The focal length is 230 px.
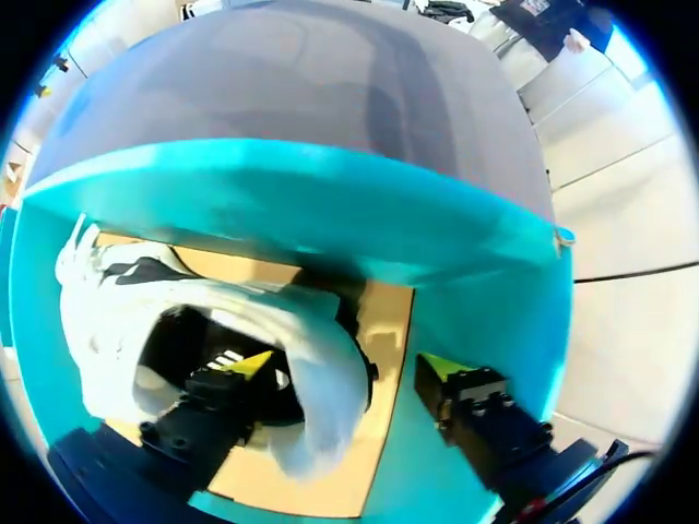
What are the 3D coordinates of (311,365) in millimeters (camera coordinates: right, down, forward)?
(-12, 32, 70)

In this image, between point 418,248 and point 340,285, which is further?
point 340,285

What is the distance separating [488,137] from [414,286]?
0.775 ft

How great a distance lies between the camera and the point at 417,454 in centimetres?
11.0

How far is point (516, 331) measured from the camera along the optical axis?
0.069m

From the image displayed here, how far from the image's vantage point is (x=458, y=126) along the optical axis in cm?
22.1

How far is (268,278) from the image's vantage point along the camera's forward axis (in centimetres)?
17.1

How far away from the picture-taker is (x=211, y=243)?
131 millimetres

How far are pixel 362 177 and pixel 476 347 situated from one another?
3.71 inches

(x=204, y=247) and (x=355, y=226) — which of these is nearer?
(x=355, y=226)

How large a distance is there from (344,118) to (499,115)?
0.842 feet

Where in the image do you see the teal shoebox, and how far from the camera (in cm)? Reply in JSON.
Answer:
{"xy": [329, 218], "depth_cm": 6.8}

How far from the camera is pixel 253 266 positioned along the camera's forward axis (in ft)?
0.557

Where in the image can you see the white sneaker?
(110, 317)

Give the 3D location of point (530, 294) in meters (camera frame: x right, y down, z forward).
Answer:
(0.067, 0.010, 0.065)

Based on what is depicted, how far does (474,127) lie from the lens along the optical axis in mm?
225

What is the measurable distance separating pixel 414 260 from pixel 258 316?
7.0cm

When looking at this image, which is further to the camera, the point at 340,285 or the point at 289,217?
the point at 340,285

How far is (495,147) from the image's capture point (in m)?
0.226
